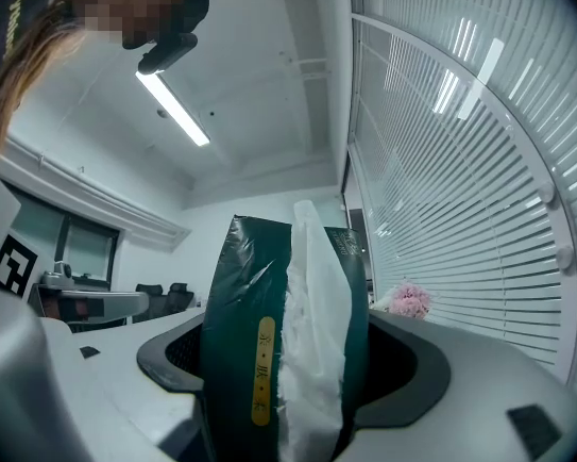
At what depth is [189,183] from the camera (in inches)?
129.69

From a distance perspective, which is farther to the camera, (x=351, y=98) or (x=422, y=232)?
(x=351, y=98)

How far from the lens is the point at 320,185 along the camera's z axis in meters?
2.52

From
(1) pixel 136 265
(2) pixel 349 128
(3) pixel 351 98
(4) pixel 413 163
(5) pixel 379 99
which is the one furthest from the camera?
(1) pixel 136 265

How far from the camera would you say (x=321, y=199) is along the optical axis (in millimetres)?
2402

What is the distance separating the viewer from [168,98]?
1.19 meters

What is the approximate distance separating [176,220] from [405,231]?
3.71 m

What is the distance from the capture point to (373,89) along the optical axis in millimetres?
690

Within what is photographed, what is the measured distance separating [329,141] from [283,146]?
0.90 meters

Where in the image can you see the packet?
(247, 350)

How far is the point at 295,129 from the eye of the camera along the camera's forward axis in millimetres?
2544

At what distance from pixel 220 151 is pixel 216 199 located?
924mm

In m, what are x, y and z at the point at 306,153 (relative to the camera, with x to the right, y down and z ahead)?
(0.344, -1.446, 2.831)

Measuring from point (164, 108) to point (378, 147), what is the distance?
2.21m

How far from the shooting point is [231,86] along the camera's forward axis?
167.6 cm

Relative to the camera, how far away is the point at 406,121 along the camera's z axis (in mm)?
505

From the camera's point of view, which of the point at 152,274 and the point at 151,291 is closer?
the point at 151,291

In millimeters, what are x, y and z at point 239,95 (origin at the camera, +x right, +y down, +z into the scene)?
(-688, -1933, 1822)
